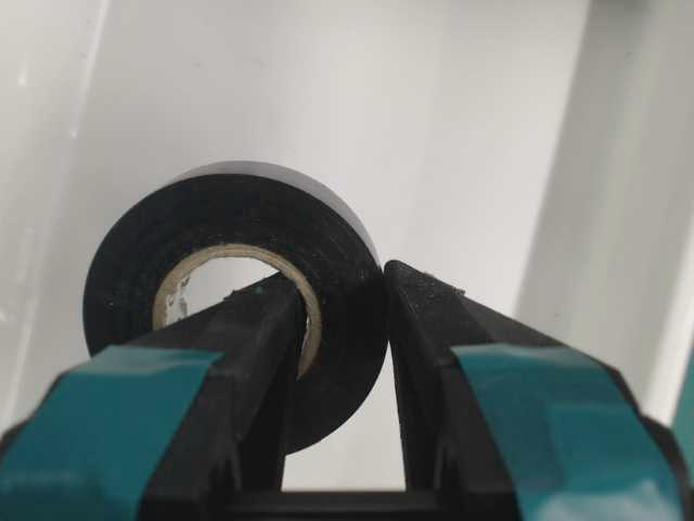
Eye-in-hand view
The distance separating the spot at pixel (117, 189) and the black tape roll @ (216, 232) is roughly 0.123 m.
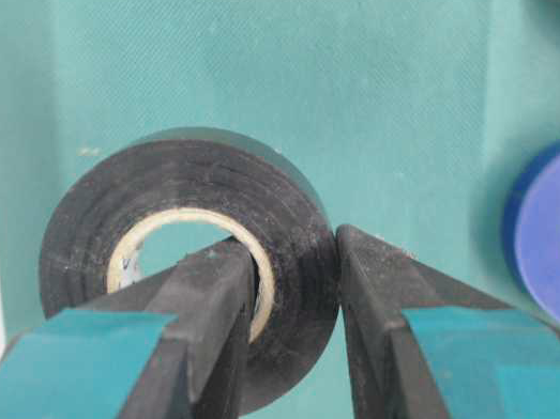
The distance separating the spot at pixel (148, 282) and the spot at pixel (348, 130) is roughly 0.147 m.
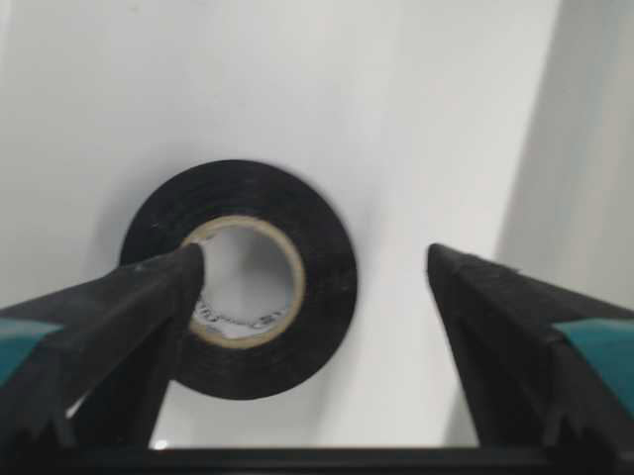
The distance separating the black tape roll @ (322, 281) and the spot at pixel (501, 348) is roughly 0.064 m.
